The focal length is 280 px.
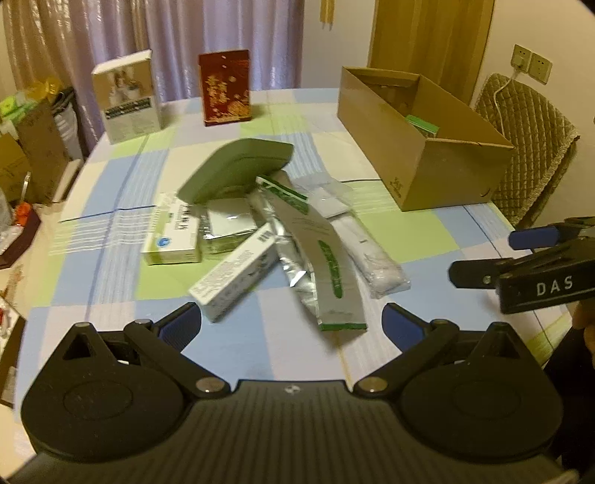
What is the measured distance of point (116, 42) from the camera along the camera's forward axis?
0.944 meters

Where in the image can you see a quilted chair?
(528, 156)

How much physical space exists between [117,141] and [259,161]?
17.06 inches

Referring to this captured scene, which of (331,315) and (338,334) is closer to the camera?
(331,315)

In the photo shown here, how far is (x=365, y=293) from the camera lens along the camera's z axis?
29.9 cm

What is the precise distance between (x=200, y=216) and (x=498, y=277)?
31.5 cm

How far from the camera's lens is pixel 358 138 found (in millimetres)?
511

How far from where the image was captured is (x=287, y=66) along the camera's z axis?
137.7cm

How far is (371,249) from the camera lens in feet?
1.050

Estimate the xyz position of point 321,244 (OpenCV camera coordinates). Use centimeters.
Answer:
(2.9, 0.7, 27.2)

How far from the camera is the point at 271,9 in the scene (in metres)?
1.092

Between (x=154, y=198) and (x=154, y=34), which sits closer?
(x=154, y=198)

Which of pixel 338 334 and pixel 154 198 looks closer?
pixel 338 334

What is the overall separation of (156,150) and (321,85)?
921 mm

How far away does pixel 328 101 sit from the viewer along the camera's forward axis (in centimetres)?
66.6

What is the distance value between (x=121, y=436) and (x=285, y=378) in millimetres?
219

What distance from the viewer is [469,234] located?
1.203 feet

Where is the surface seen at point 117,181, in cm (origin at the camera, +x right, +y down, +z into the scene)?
(-31.6, -10.1, 42.3)
